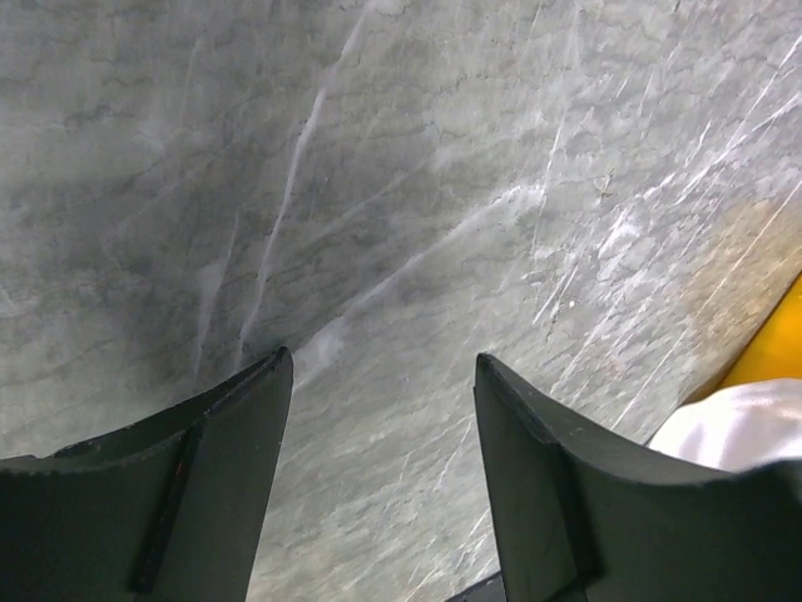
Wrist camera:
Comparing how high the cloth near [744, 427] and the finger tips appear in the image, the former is lower.
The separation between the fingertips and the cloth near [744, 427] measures 14.3 inches.
